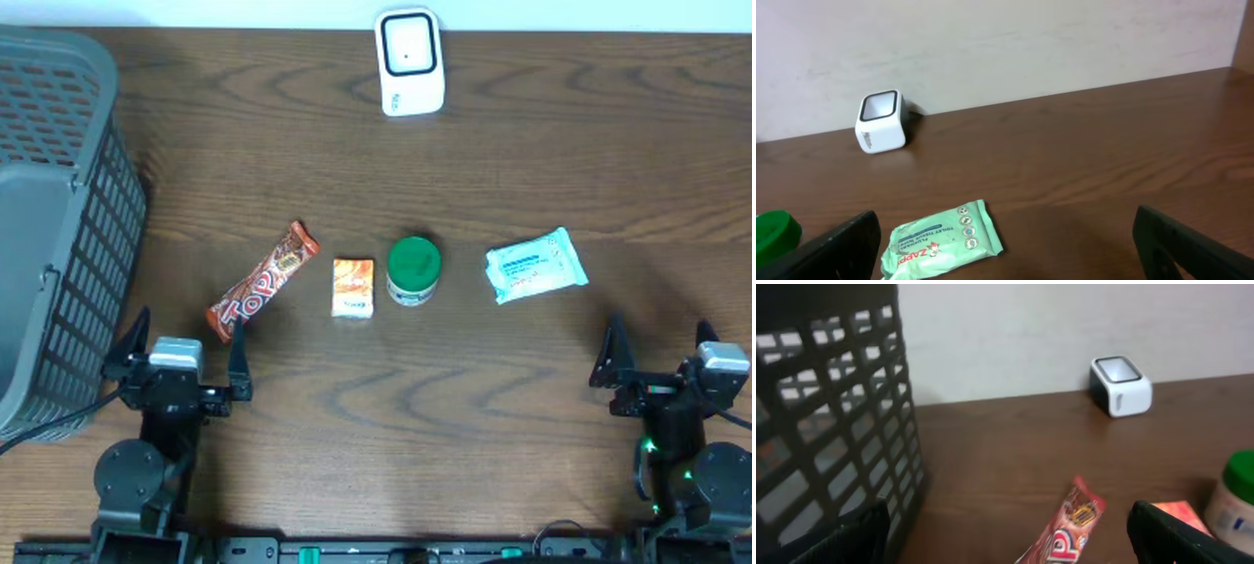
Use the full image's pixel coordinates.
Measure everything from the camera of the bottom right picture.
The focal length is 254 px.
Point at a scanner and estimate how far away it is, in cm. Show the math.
Location: (1119, 386)
Endpoints: (1089, 390), (1150, 382)
Apparent span = √((1150 − 1089)² + (390 − 382)²) = 62 px
Real span ≈ 12.3 cm
Depth = focal length × real span ÷ apparent span = 254 × 12.3 ÷ 62 = 50.4 cm
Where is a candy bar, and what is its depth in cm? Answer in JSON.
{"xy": [1067, 529], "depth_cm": 26.2}
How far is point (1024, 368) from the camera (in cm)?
58.3
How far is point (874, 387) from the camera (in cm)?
20.8
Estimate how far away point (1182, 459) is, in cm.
36.9
